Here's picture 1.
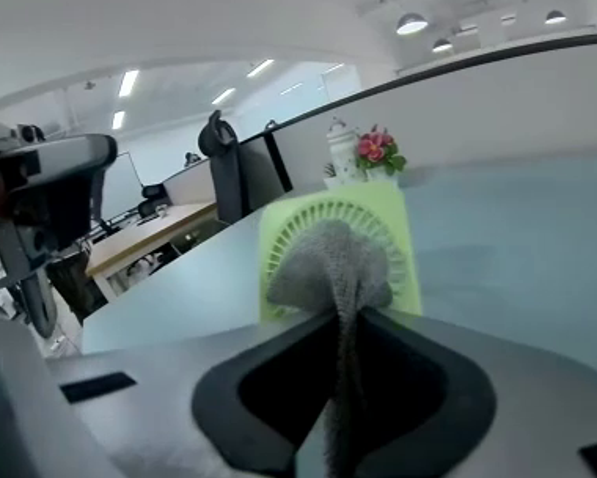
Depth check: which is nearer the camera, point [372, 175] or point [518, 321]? point [518, 321]
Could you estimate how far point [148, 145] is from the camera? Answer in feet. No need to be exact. 16
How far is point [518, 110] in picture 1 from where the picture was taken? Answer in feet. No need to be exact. 1
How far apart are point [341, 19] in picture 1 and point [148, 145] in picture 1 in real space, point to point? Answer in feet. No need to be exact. 16
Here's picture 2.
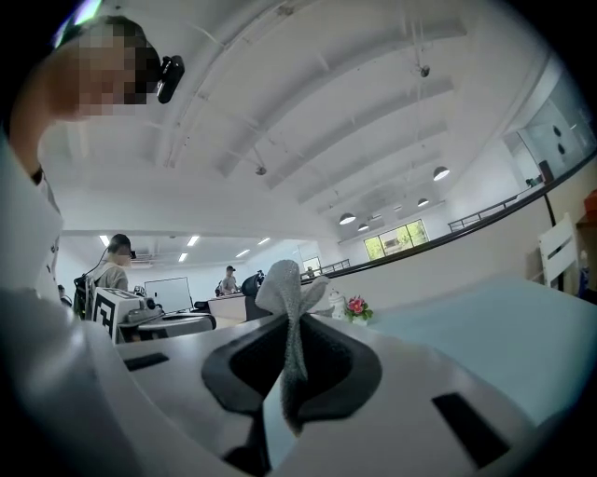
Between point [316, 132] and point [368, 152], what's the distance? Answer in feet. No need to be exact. 6
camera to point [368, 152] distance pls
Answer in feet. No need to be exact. 11
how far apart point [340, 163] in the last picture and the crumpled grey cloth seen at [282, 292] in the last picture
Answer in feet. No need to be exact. 14
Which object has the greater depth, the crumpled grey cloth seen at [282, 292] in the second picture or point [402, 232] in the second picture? point [402, 232] in the second picture
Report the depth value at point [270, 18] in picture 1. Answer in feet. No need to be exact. 8
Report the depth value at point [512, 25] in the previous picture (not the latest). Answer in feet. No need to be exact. 8
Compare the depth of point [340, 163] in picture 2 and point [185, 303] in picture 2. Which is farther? point [340, 163] in picture 2
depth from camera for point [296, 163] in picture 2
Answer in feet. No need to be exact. 11
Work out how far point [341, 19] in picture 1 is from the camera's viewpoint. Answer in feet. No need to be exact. 11
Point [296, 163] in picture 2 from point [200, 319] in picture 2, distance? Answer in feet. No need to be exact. 12
